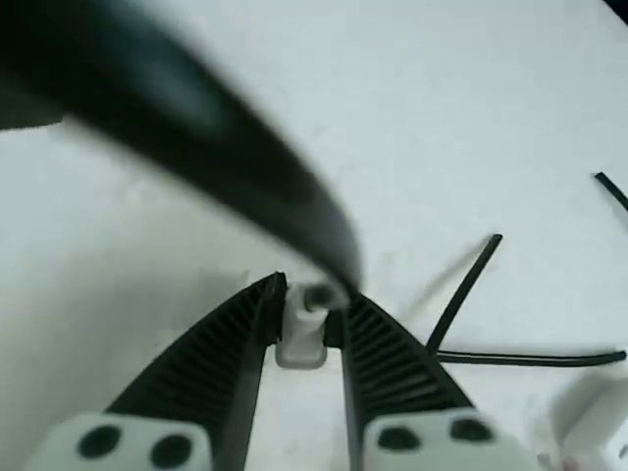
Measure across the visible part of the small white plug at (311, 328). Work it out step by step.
Physical span ≈ 2.6 cm
Edge pixels: (304, 369), (320, 282)
Span in the image = sqrt((320 - 304)^2 + (369 - 282)^2) = 88 px
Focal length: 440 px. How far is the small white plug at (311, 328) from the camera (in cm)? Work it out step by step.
Depth = focal length * physical span / span in the image = 440 * 2.6 / 88 = 13.0 cm
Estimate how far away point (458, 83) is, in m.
0.262
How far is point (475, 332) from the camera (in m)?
0.202
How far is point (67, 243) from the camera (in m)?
0.178
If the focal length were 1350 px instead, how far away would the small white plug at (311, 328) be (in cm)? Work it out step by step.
Depth = focal length * physical span / span in the image = 1350 * 2.6 / 88 = 39.9 cm
